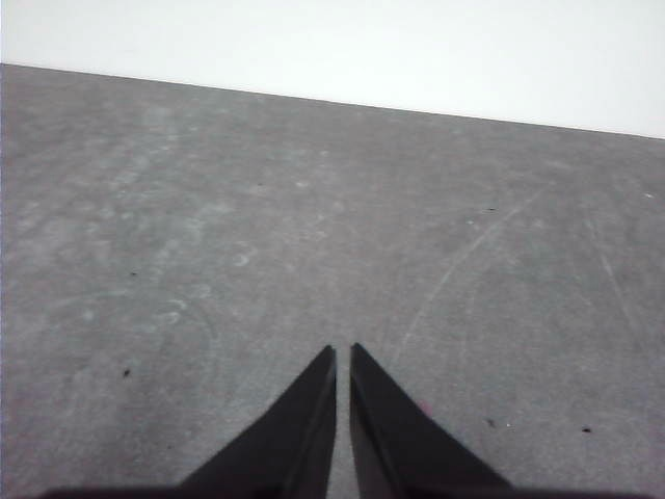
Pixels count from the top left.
Input: How far does the spot at pixel (173, 360) lie from the point of view of this shot, in m?
Output: 0.265 meters.
Input: What is the depth value of the spot at pixel (314, 405), in m?
Output: 0.089 meters.
Input: Is the spot at pixel (477, 367) in excess of 0.43 meters from the lens? True or false?
Output: False.
Input: Depth estimate for the spot at pixel (298, 239), please. [m]
Output: 0.382 meters.
Input: What's the camera's distance to the spot at pixel (521, 260), in m?
Output: 0.391 meters.
Input: Estimate how far from the lens the spot at pixel (165, 182) is. [m]
Output: 0.436 meters.
Input: How far is it from the spot at pixel (165, 182) over to the spot at pixel (314, 405), in m?
Output: 0.392 meters.
Input: Along the viewing direction, how far away is the spot at pixel (304, 193), in m?
Output: 0.450 meters.
